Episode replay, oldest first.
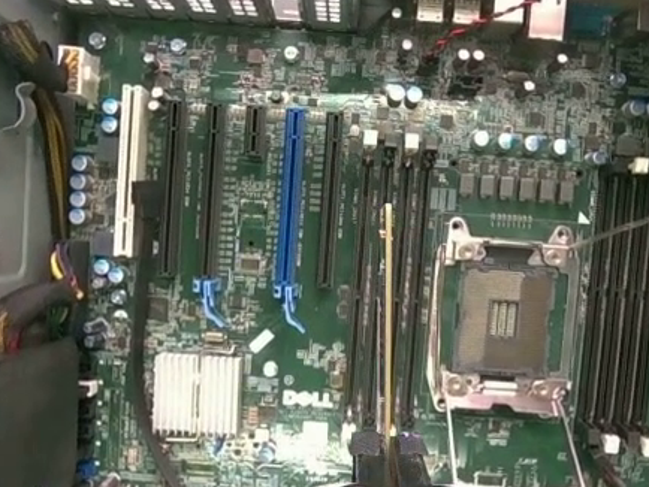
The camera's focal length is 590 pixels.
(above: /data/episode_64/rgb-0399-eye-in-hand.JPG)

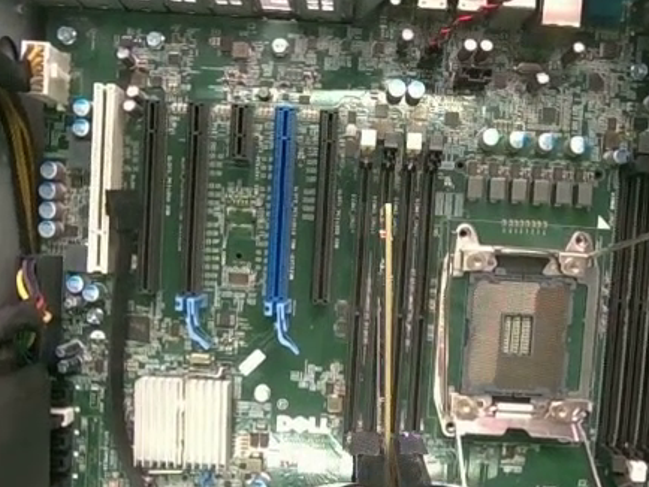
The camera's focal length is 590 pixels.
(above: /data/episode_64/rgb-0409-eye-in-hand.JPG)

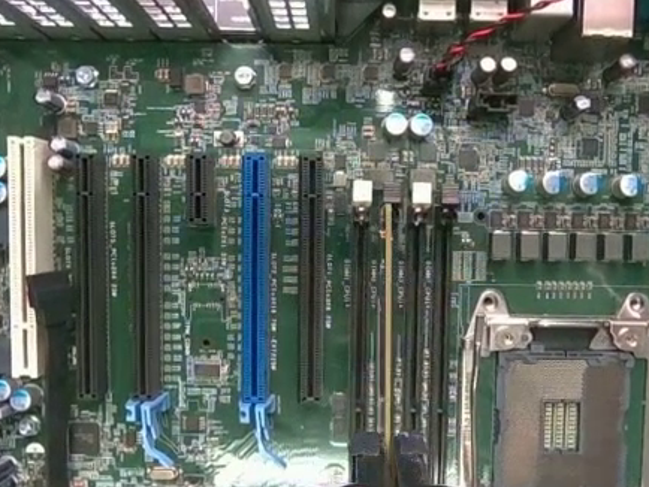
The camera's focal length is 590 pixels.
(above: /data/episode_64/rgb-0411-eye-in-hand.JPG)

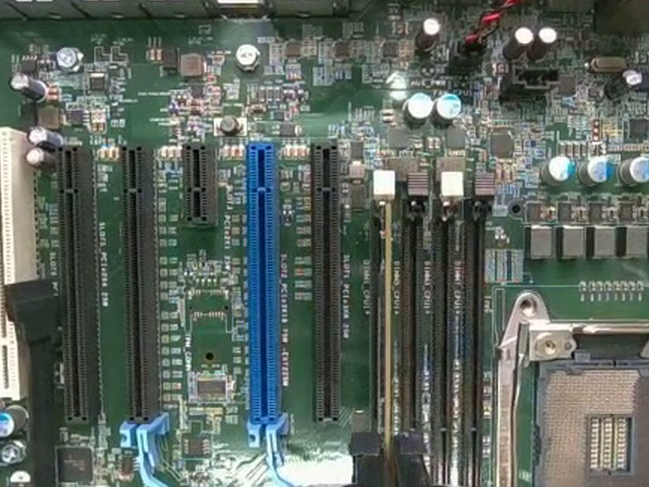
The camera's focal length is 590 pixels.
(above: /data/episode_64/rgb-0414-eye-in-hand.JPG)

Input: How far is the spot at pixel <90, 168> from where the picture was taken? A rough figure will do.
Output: 0.20m
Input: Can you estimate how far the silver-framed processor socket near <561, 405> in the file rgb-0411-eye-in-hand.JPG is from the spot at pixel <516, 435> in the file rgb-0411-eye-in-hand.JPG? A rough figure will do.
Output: 0.02m
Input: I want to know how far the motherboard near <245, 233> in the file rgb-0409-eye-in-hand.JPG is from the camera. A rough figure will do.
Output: 0.28m
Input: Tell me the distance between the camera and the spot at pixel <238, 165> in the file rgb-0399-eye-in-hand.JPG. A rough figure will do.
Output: 0.31m
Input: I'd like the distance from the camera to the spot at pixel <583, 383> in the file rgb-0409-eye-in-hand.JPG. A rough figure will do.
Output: 0.28m
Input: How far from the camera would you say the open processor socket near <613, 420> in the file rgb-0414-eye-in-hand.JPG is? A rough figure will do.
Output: 0.19m
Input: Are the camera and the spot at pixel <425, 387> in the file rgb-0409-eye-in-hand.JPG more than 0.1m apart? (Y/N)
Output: Y
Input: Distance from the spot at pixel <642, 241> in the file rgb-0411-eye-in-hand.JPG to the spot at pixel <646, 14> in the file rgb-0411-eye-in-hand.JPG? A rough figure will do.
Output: 0.08m
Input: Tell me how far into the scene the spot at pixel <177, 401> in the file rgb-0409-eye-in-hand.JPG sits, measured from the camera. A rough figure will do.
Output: 0.28m
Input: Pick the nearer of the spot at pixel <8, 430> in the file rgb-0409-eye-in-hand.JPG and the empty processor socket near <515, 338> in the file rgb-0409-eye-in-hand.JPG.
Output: the spot at pixel <8, 430> in the file rgb-0409-eye-in-hand.JPG
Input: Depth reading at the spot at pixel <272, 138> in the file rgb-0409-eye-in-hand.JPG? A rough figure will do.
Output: 0.28m
